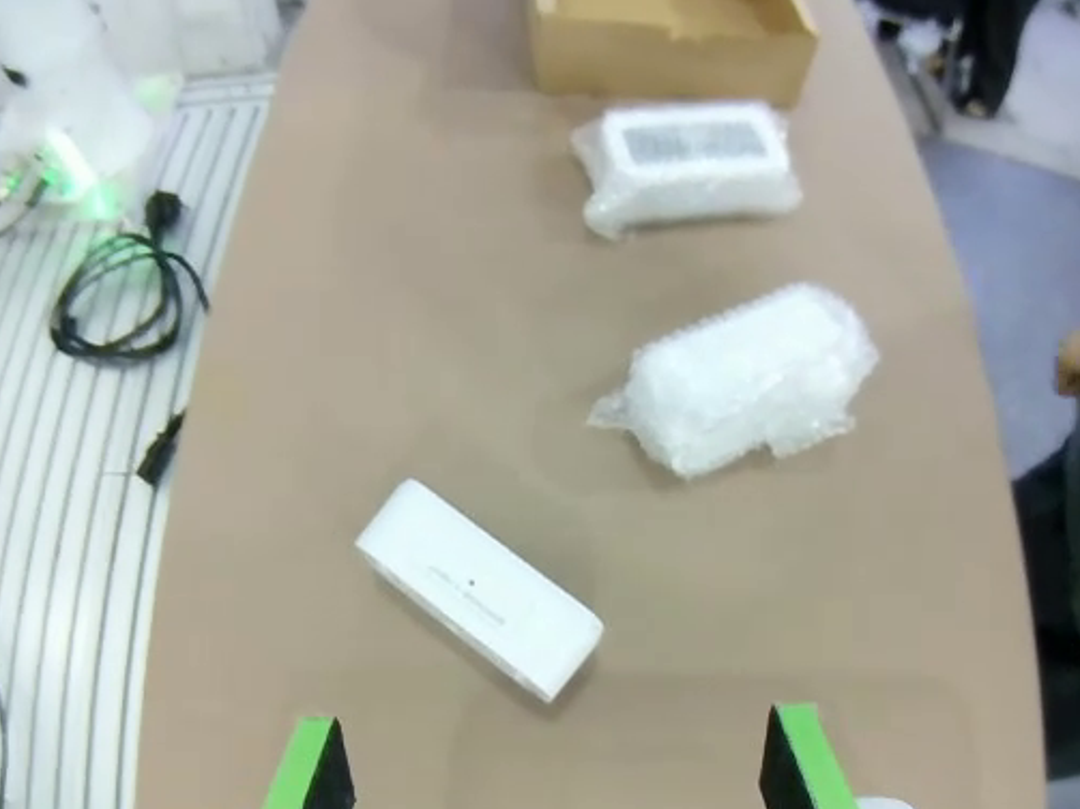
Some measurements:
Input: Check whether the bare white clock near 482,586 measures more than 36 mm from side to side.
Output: Yep
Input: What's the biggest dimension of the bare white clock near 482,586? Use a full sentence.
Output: At full length, the bare white clock near 482,586 measures close to 132 mm.
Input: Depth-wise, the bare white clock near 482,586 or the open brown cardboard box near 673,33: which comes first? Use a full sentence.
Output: Comparing how far the bare white clock near 482,586 and the open brown cardboard box near 673,33 are from the camera, the nearer is the bare white clock.
